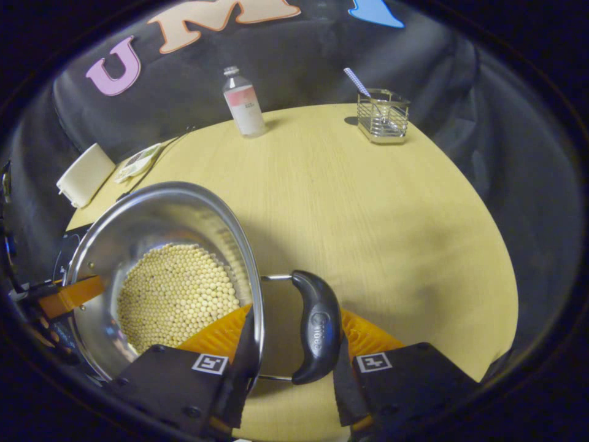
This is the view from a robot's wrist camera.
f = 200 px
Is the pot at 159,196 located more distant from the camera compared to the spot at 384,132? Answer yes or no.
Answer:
no
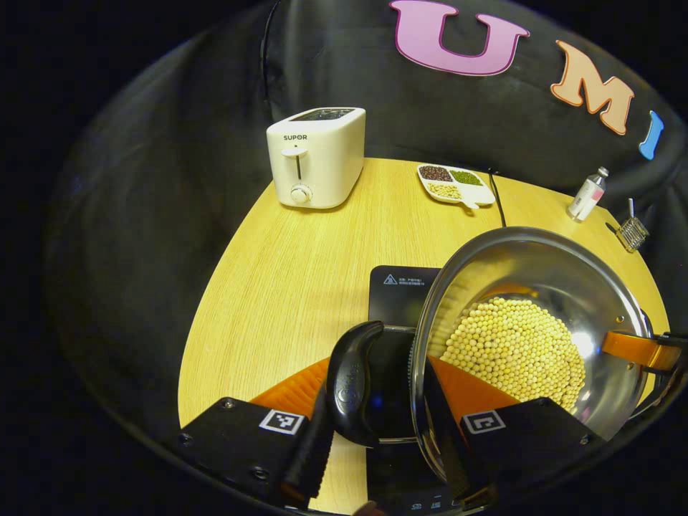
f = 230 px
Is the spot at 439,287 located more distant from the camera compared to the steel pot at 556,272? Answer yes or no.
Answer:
no
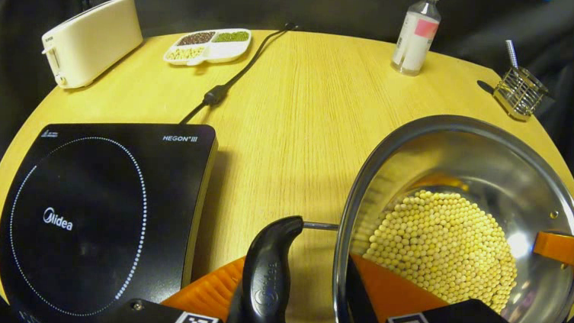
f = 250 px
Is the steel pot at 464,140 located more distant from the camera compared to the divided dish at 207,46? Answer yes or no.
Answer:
no
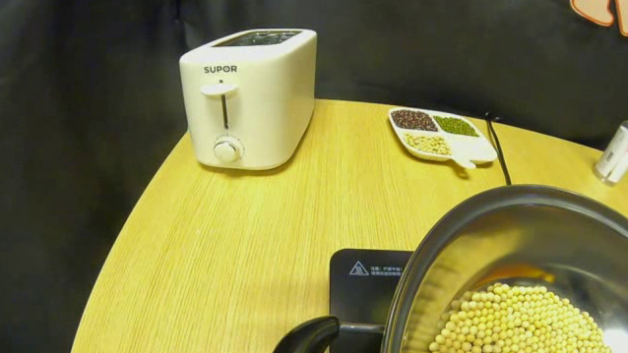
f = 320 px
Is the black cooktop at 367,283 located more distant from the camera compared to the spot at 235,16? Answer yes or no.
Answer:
no
